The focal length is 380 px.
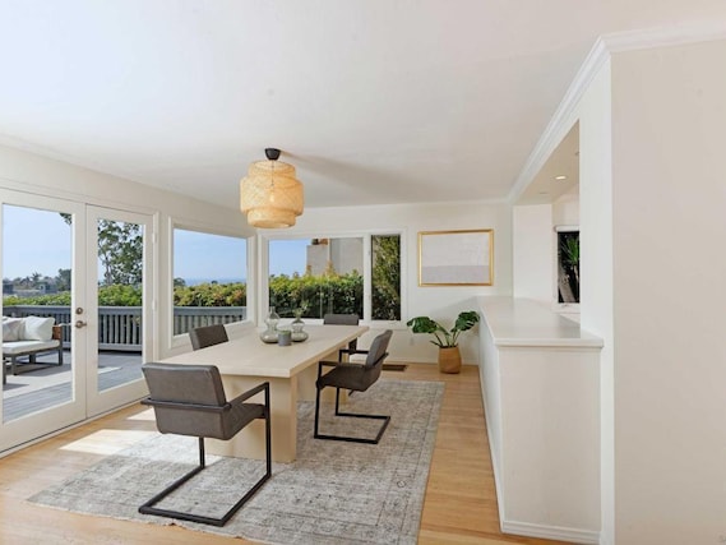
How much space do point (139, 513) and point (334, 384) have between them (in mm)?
1403

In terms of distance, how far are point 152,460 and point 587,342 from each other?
291 centimetres

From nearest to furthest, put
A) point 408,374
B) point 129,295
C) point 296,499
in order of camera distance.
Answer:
point 296,499 < point 129,295 < point 408,374

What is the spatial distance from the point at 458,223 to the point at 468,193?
682 millimetres

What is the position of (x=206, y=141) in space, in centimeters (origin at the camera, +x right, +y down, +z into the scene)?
(-118, -100, 292)

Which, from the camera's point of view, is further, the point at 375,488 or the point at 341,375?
the point at 341,375

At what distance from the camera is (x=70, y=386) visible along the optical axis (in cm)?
343

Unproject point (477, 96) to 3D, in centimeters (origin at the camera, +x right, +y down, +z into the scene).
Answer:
(66, -101, 215)

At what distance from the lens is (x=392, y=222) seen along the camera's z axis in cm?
566

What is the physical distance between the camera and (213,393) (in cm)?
204

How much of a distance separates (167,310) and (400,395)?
112 inches

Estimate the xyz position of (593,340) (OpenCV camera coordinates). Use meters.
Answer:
(1.10, 0.32, 1.77)

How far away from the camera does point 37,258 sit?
3.21m

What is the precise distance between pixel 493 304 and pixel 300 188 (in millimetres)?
2379

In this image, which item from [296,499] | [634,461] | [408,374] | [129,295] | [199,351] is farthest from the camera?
[408,374]

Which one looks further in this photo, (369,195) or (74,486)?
(369,195)

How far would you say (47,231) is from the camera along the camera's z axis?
3.28m

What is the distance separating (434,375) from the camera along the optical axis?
15.9ft

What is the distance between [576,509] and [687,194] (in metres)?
1.55

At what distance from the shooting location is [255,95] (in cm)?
215

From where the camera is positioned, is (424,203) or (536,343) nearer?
(536,343)

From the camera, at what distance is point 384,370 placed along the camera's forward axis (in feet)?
16.9

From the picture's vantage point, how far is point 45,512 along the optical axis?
2.16 meters
